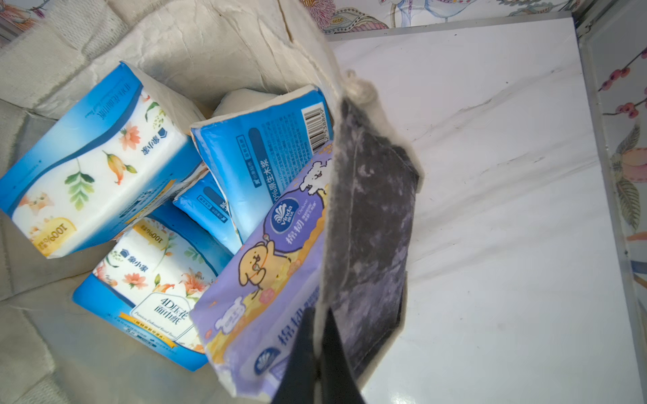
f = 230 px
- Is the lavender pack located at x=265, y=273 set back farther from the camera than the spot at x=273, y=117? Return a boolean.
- False
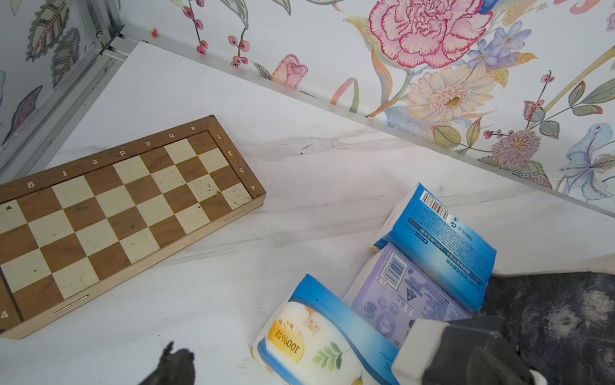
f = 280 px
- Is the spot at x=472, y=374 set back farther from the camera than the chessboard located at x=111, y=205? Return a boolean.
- False
